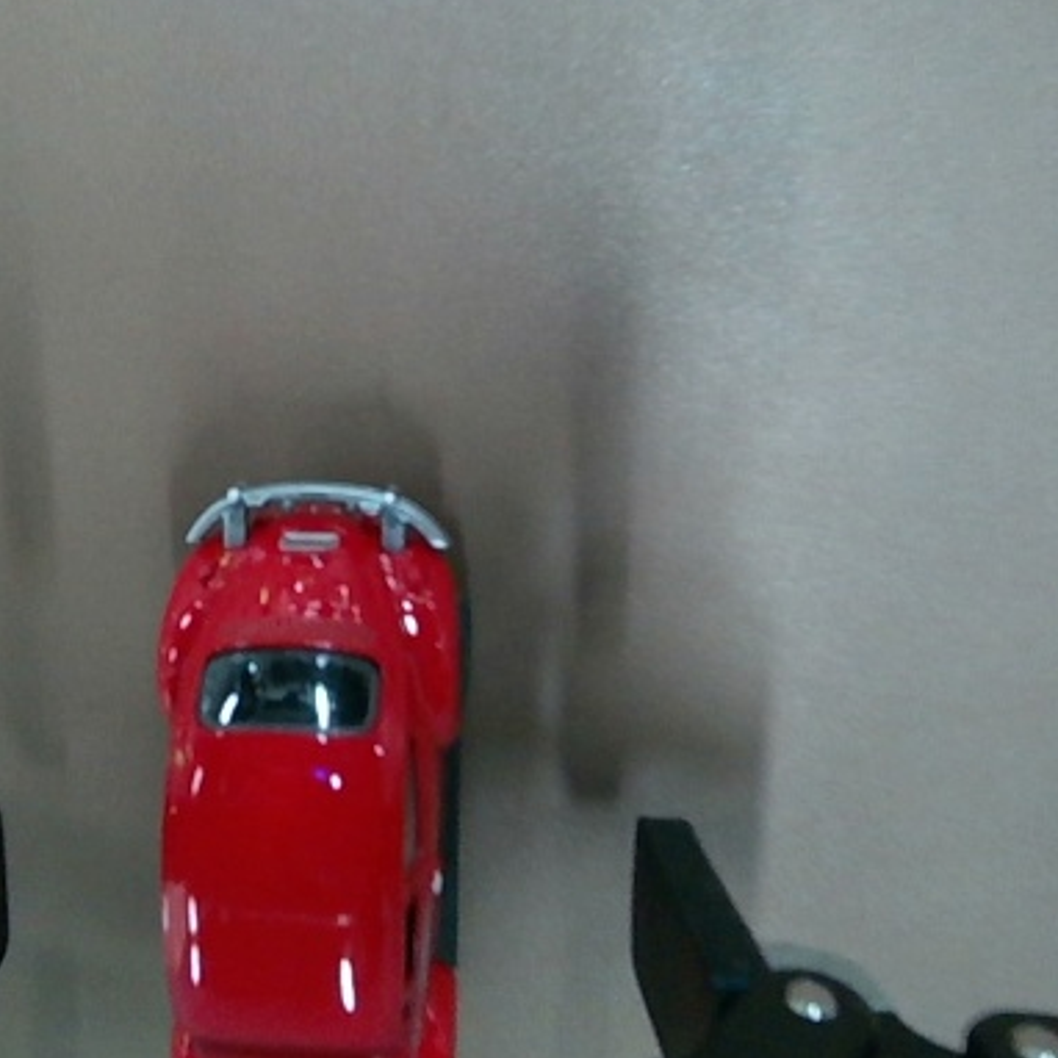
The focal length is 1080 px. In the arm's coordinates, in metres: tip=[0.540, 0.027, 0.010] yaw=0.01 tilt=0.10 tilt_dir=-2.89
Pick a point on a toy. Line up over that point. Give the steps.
Toy: pixel (308, 782)
Where the gripper would land: (329, 843)
Gap right in the picture ≈ 0.002 m
Gap up in the picture ≈ 0.022 m
Picture right, in the arm's axes = (cos(yaw), sin(yaw)) = (cos(0.01), sin(0.01)) = (1.000, 0.010)
Picture up, in the arm's axes = (-sin(yaw), cos(yaw)) = (-0.010, 1.000)
Move = gap right × picture right + gap up × picture up = 0.002 × (1.000, 0.010) + 0.022 × (-0.010, 1.000) = (0.002, 0.022) m
Goal = tip + move = (0.540, 0.027) + (0.002, 0.022) = (0.542, 0.049) m
Distance to move = √(0.002² + 0.022²) = 0.022 m
Already lined up (within 0.02 m)? 0.022 ≥ 0.02, so no
